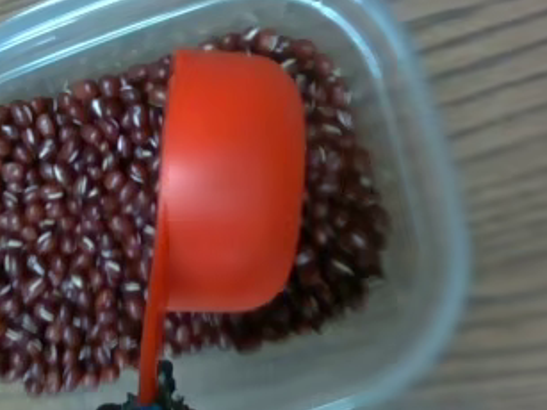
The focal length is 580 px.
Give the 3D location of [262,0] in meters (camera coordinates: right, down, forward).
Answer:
(-0.003, -0.052, 0.151)

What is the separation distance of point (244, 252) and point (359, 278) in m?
0.071

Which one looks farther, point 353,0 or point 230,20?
point 230,20

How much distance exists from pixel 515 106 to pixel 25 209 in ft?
0.536

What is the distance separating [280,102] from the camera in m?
0.112

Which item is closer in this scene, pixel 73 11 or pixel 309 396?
pixel 73 11

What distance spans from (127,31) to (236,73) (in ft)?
0.174

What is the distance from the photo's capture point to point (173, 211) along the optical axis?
10.3 centimetres

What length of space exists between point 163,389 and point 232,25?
0.358ft

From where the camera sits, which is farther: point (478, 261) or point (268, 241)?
point (478, 261)

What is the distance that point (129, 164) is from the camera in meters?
0.163

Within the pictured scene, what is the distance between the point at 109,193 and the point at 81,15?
0.050 meters

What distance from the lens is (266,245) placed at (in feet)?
0.362

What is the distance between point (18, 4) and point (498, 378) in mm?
221

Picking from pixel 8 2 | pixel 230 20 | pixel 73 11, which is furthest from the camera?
pixel 8 2

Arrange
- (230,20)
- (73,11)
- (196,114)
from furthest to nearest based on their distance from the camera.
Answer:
1. (230,20)
2. (73,11)
3. (196,114)

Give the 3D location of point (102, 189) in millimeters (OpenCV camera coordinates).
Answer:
(-50, -4, 162)

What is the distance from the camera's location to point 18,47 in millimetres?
136

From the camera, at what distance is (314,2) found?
0.475ft

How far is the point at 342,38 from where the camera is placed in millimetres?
151

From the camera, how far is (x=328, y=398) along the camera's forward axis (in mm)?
220

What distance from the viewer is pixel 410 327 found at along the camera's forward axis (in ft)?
0.713

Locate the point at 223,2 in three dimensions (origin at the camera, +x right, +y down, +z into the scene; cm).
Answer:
(-1.3, -5.2, 15.0)
